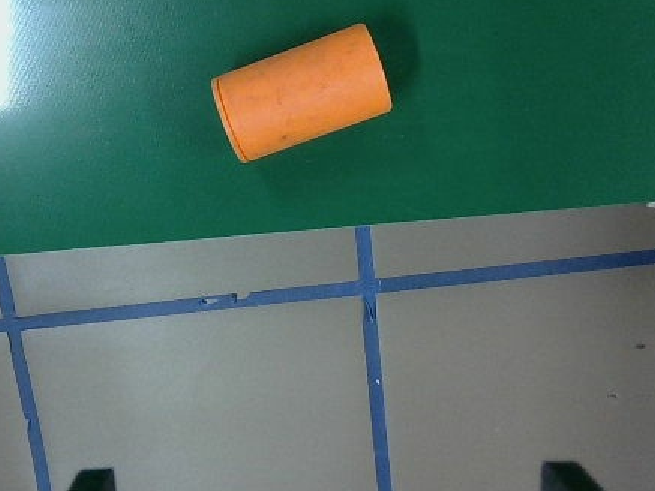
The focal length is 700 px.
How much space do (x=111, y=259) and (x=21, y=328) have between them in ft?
0.271

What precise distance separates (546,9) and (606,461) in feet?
1.037

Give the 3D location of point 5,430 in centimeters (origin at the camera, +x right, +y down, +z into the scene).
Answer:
(-23.1, 13.3, 48.7)

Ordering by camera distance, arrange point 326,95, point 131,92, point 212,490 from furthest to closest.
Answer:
point 212,490, point 131,92, point 326,95

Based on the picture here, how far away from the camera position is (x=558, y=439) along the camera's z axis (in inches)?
19.58

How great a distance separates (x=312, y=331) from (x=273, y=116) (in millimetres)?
185

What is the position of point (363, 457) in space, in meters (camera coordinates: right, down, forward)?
(0.025, 0.149, 0.498)

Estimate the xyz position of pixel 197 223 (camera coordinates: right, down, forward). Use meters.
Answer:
(-0.071, -0.012, 0.378)

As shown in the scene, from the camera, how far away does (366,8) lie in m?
0.358

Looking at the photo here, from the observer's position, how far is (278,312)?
1.541 ft

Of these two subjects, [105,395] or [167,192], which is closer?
[167,192]

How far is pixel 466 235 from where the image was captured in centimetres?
46.0

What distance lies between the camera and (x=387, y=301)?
1.541 ft

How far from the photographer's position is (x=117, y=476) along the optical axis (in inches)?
19.58

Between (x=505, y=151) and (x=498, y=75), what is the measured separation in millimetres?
40

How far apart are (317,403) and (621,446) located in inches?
8.33

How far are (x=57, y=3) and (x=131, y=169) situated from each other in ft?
0.308

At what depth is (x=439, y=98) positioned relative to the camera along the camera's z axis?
14.51 inches

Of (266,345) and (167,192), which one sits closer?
(167,192)

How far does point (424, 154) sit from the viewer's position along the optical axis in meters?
0.374

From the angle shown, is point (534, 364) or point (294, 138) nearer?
point (294, 138)

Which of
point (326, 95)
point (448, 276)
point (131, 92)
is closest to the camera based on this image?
point (326, 95)

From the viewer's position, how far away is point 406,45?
0.362 meters
